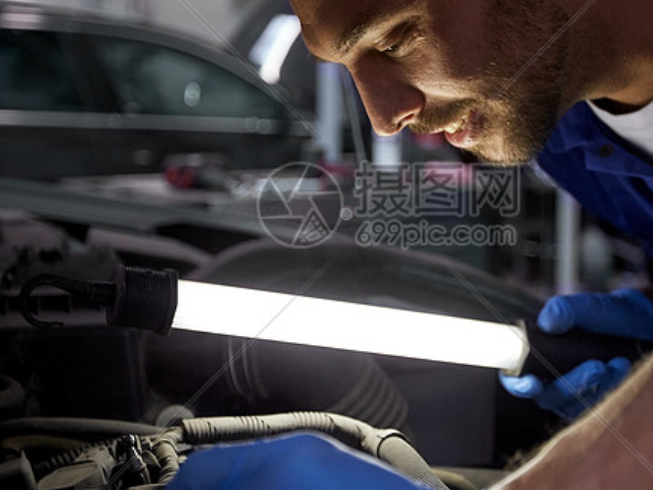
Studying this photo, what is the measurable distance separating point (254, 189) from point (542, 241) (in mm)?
1475

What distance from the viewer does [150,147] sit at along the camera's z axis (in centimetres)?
462

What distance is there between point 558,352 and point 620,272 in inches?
131

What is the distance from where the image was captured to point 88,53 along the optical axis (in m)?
4.54

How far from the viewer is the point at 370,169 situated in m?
2.69

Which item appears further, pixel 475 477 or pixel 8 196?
pixel 8 196

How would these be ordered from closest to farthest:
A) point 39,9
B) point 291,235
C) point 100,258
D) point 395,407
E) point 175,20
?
1. point 395,407
2. point 100,258
3. point 291,235
4. point 39,9
5. point 175,20

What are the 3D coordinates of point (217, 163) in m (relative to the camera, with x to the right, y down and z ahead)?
(-0.50, -0.38, 4.13)

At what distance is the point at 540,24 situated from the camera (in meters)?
1.18

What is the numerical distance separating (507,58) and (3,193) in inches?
56.4

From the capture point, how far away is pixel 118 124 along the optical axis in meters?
4.55

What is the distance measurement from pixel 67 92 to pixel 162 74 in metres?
0.54

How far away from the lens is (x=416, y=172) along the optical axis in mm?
2731

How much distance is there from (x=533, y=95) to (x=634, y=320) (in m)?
0.39

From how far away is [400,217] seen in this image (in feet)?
7.68

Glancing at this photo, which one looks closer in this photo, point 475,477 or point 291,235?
point 475,477

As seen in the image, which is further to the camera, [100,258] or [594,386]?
[100,258]

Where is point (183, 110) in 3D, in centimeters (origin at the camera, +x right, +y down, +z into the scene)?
(-78, -73, 483)

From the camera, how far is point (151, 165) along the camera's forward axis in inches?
177

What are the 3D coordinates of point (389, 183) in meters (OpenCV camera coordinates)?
(0.19, -0.18, 2.59)

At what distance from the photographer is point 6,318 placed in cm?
125

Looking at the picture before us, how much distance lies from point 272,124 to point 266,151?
224 millimetres

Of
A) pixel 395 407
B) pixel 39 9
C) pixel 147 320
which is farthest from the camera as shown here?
pixel 39 9
